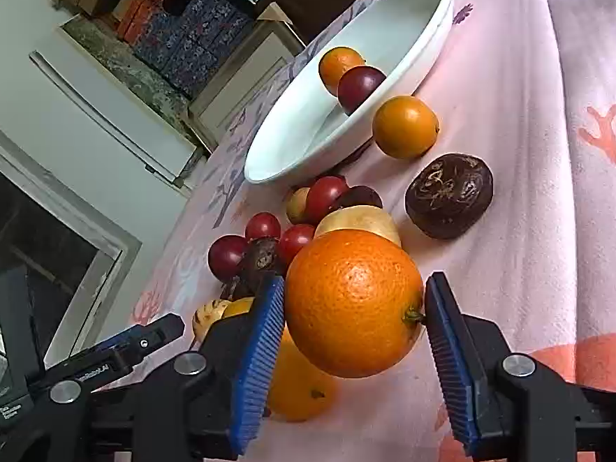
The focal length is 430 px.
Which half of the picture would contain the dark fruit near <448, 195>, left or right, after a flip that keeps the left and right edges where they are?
Right.
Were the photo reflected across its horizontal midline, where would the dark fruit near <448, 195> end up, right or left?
Right.
